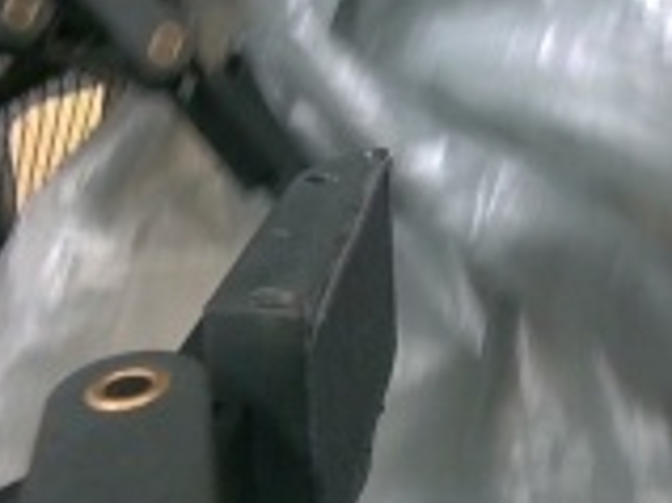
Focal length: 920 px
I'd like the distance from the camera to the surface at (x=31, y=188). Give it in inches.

Close to 22.8 inches.

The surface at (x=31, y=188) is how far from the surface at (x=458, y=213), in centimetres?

Approximately 47.1 centimetres.

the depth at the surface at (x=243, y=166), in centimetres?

16.6 centimetres or so.

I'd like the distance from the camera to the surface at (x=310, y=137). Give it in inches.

Roughly 6.4 inches.

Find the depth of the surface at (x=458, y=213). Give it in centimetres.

That's 15.0 centimetres.

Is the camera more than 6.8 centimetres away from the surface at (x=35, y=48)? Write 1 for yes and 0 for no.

1

